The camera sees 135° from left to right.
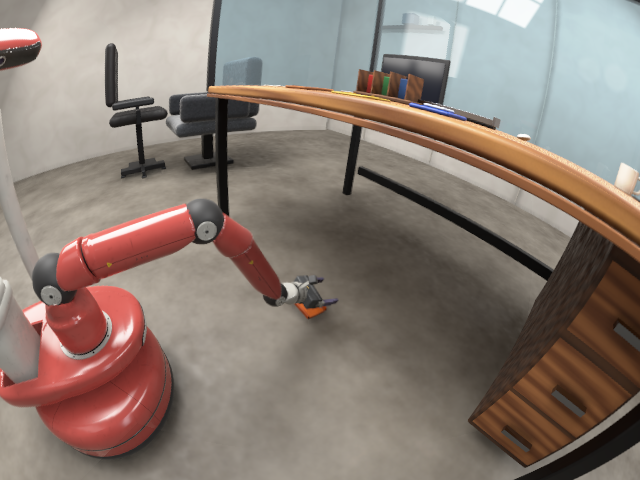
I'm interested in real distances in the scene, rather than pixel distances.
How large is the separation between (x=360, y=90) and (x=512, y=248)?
105.0 cm

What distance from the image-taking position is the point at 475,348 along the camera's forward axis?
0.91 meters

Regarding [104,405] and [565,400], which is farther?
[104,405]

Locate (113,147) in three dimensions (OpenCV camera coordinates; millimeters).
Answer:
(-2752, -1233, 2729)

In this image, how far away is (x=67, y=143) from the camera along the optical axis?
224.8 centimetres

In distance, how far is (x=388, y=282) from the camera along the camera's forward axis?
4.016ft

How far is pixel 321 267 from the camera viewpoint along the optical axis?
126.9cm

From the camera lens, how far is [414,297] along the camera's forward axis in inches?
45.25

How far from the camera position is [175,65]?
271.0cm

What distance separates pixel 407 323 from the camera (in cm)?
101.3

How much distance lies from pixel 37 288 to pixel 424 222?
2.00 meters

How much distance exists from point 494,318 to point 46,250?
8.145 ft

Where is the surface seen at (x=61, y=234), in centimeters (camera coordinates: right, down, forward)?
(-167.0, -3.6, 118.3)

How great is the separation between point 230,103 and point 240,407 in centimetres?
207.8

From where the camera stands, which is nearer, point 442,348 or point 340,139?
point 442,348

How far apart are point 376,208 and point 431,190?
91.8cm

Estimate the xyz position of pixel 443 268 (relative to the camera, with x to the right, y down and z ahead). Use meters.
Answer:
(0.672, 0.155, 1.366)

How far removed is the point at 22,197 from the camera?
1.53m

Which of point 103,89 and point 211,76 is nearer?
point 211,76

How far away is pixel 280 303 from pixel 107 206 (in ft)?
5.51

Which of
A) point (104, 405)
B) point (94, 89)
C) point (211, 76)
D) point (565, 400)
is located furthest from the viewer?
point (94, 89)

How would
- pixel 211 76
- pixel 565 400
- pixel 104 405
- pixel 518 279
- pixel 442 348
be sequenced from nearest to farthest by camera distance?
pixel 565 400 < pixel 104 405 < pixel 442 348 < pixel 211 76 < pixel 518 279

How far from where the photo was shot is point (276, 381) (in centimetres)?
75.0
